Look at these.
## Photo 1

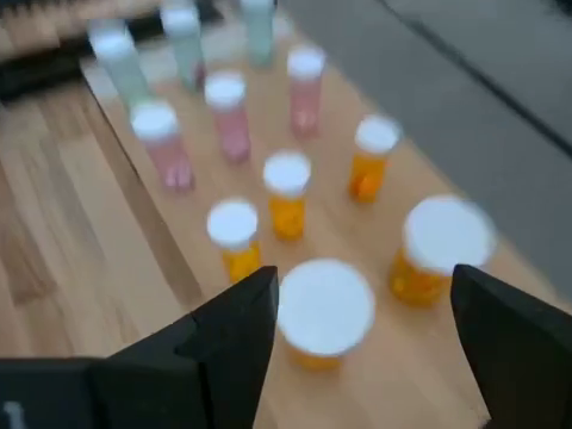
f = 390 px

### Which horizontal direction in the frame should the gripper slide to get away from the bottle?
right

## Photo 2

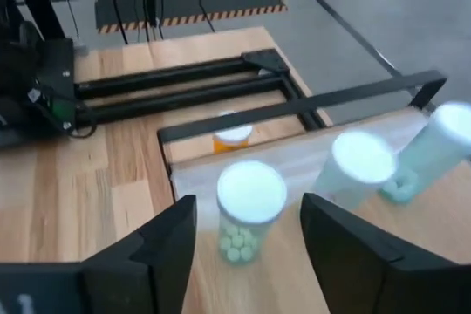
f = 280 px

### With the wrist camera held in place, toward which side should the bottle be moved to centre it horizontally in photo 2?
left

